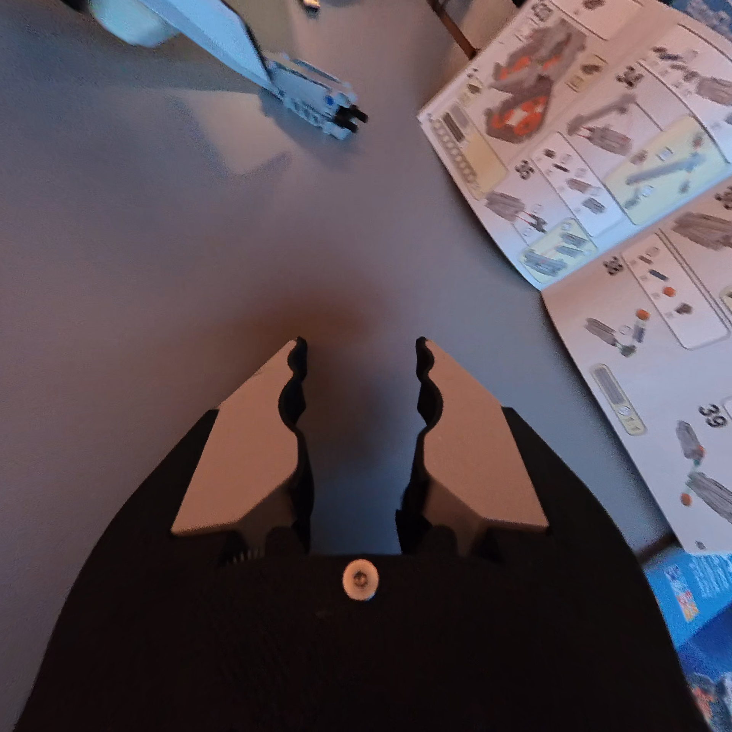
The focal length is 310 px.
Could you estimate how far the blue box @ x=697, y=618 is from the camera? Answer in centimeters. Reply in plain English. Close to 16.8 cm.
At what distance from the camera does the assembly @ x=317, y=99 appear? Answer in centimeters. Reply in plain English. That's 20.2 cm.
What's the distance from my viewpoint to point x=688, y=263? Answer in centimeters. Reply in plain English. I'd say 16.7 cm.
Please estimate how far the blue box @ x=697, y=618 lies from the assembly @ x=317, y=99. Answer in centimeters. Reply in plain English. Best guess: 38.1 cm.
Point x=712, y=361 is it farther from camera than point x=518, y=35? no
